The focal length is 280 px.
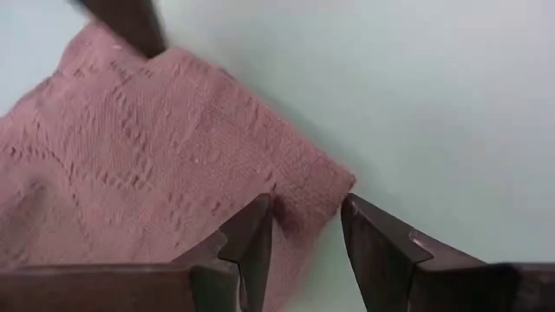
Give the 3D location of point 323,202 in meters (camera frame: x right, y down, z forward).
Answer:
(0.018, 0.018, 0.113)

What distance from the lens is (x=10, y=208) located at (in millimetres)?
151

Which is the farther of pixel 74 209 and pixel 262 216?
pixel 74 209

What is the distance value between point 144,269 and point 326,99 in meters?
0.124

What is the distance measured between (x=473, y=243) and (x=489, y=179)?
2.7 centimetres

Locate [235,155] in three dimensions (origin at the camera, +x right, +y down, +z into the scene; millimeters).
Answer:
(-20, -1, 124)

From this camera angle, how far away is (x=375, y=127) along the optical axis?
0.133m

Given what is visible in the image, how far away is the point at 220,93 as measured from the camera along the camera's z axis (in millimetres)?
126

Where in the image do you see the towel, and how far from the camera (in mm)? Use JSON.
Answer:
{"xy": [148, 173], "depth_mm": 134}

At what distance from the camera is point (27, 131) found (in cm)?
15.1

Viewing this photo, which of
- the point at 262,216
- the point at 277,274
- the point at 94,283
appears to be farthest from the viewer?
the point at 277,274

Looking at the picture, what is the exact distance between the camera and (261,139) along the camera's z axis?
12.2 centimetres

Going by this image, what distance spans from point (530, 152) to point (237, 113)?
0.122 metres

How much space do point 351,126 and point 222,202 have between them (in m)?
0.071

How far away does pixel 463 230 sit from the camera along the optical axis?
0.112 metres

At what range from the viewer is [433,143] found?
0.124 m

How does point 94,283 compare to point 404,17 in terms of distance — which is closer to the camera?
point 94,283

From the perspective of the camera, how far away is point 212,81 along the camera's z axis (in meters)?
0.127
